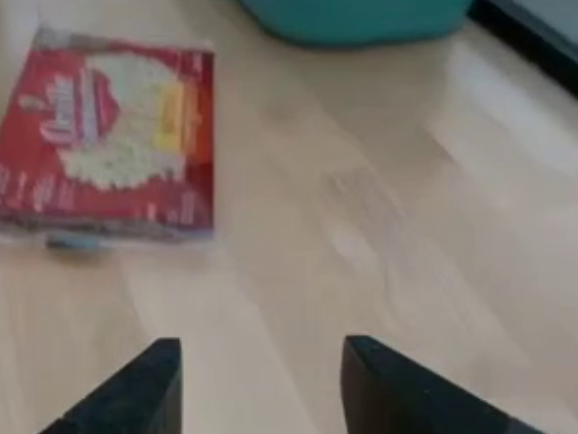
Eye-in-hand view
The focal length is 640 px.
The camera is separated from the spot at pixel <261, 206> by 30.0 cm.
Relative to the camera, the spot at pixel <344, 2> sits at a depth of 40.0 cm.
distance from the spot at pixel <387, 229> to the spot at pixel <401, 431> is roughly 22.4 cm
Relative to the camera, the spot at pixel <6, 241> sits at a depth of 25.7 cm.
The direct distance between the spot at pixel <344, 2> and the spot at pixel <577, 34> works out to 249.4 cm.
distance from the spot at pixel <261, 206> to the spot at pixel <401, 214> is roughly 6.7 cm
